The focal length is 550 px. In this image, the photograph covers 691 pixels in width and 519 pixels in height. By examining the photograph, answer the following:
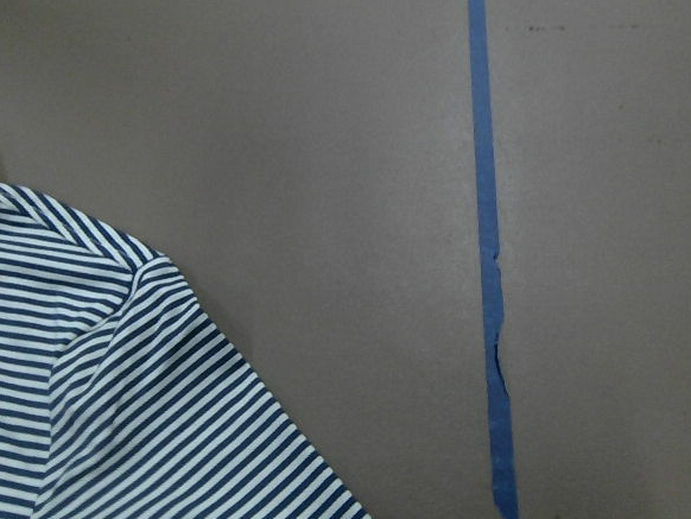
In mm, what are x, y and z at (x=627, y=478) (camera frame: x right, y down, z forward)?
(121, 93, 231)

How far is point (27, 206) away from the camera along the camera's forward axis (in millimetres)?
304

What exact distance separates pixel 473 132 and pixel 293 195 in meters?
0.10

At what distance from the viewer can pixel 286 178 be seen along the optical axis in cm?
30.1

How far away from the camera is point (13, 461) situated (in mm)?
254

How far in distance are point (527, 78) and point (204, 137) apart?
0.616 ft

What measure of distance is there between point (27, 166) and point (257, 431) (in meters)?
0.20

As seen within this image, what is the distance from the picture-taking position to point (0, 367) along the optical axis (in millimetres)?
273

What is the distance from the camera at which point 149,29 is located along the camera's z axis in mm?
350

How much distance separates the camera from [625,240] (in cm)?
27.1

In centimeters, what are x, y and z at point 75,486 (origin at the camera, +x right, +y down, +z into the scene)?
(-11.8, 10.0, 24.3)

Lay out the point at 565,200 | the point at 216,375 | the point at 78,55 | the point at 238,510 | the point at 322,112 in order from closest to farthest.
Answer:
the point at 238,510 → the point at 216,375 → the point at 565,200 → the point at 322,112 → the point at 78,55

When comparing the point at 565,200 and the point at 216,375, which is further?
the point at 565,200

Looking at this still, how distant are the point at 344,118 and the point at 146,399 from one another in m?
0.18

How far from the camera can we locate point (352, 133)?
0.31m

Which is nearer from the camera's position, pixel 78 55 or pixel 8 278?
pixel 8 278

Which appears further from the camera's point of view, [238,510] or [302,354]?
[302,354]

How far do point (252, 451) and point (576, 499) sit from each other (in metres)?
0.14

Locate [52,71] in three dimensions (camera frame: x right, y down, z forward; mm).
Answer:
(-180, -116, 344)

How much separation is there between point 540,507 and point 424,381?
71 millimetres

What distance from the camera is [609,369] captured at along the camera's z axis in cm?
24.8

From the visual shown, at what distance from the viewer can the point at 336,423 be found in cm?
25.0

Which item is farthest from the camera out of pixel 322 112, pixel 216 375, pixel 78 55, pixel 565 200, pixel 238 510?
pixel 78 55
